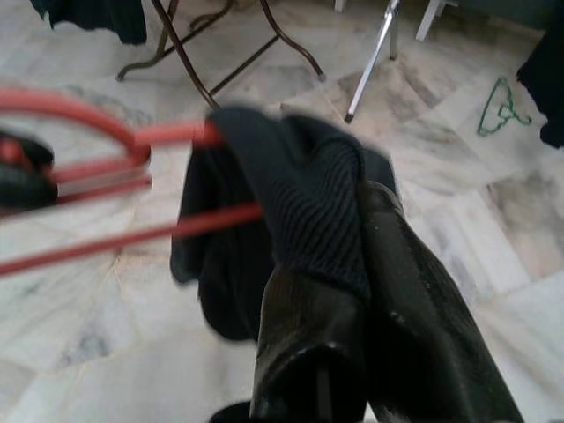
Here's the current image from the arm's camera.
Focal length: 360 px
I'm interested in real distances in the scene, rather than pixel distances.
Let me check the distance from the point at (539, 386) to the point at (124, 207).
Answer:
Roughly 110.9 centimetres.
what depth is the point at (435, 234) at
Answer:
Roughly 97.6 centimetres.
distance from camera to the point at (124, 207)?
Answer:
Roughly 98.9 centimetres.
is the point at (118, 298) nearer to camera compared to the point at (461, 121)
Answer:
Yes.
